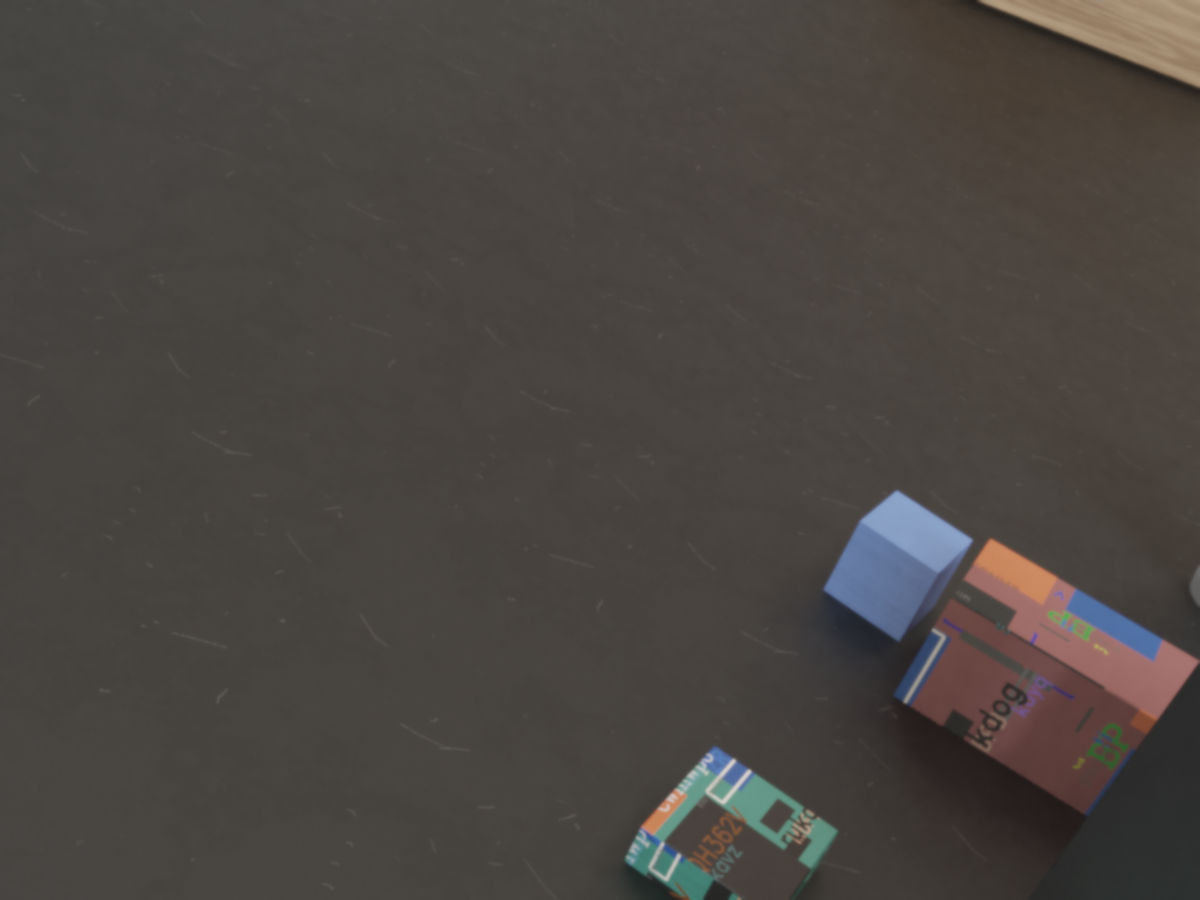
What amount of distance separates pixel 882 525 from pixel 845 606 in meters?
0.05

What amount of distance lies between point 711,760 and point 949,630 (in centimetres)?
16.7

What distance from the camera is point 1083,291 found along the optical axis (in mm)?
1447

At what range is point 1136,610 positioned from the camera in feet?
3.40

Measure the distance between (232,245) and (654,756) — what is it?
0.45m

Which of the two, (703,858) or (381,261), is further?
(381,261)

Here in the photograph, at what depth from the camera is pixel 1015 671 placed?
84.1 centimetres

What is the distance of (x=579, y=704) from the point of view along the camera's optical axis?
79.2 cm

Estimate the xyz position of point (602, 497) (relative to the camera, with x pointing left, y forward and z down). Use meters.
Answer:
(-0.001, 0.940, 0.027)

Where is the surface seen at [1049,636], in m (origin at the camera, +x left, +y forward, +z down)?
(-0.229, 0.842, 0.095)

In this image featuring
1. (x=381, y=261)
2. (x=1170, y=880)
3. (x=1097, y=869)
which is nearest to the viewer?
(x=1170, y=880)

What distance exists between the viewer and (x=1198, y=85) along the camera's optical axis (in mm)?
2144

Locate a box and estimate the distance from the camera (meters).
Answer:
(730,837), 0.719 meters

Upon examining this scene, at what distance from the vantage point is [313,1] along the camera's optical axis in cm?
139.5

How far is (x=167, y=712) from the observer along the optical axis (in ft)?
2.30

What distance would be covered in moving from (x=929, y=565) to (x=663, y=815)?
0.842 feet

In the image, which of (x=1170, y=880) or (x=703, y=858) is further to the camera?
(x=703, y=858)

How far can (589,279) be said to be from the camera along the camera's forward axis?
3.781ft
